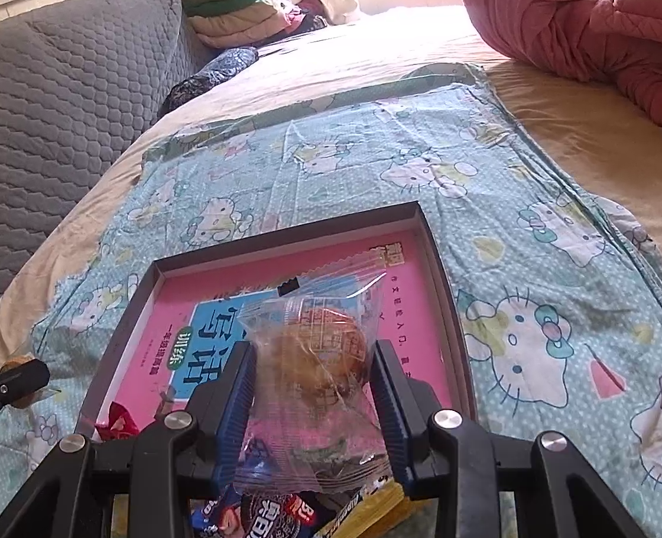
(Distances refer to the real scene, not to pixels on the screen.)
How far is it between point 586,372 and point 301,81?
867mm

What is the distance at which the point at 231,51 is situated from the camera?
4.118 feet

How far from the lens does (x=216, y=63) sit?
47.20 inches

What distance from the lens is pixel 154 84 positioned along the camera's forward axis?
1.074 meters

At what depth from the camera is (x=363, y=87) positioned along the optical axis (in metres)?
0.631

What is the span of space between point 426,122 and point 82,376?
582 millimetres

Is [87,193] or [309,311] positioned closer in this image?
[309,311]

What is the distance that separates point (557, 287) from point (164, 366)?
1.156 feet

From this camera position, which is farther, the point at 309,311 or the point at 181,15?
the point at 181,15

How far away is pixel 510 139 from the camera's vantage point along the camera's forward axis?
0.423 metres

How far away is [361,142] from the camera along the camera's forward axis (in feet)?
1.684

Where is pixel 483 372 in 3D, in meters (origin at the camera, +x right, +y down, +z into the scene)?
(0.105, 0.071, 0.227)

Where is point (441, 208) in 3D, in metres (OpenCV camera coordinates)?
(0.116, -0.062, 0.364)

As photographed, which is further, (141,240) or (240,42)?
(240,42)

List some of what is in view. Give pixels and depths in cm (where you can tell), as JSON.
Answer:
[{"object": "red quilt", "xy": [644, 38]}, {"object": "yellow packet", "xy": [366, 511], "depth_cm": 15.1}, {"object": "brown pastry", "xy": [318, 357], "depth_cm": 10.6}, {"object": "Oreo pack", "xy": [259, 528], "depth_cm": 15.4}]

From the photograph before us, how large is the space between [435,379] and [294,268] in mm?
181

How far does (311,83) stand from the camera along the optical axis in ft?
2.603

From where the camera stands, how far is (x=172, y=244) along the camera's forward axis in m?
0.460
